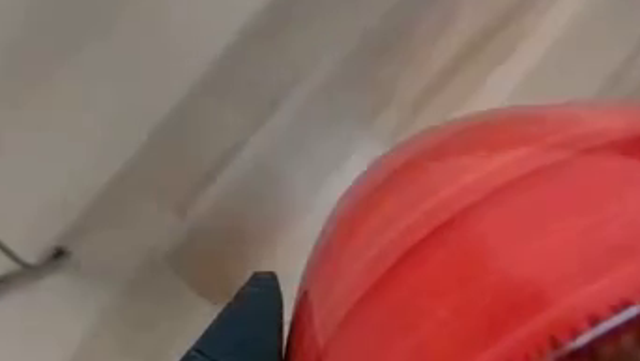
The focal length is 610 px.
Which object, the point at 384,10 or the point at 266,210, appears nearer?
the point at 266,210

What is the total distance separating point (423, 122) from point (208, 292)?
138 millimetres

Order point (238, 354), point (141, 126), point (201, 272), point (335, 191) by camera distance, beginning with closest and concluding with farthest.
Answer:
point (238, 354)
point (141, 126)
point (201, 272)
point (335, 191)

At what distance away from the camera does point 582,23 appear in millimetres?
347

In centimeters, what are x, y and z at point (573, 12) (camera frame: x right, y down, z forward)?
(13.5, -9.1, 34.6)

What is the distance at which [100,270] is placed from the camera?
0.890 feet

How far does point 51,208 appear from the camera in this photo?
0.227 metres

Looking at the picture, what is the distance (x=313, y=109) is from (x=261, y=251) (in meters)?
0.075

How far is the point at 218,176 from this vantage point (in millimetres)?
289

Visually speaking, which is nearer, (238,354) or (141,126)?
(238,354)

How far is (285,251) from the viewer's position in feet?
0.963

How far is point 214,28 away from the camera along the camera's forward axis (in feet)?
0.821

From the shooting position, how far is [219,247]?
0.286 metres

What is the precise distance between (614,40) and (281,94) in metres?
0.188

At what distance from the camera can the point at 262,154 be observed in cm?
29.6

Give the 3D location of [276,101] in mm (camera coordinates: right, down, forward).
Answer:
(-23, -39, 300)

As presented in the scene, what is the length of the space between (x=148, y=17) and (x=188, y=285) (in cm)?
12.2

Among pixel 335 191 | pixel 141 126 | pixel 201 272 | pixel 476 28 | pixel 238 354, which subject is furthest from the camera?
pixel 476 28

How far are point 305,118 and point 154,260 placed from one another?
101mm

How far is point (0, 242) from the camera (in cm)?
22.1

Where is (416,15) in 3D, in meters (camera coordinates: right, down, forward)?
(0.048, -0.085, 0.323)

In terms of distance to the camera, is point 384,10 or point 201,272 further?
point 384,10
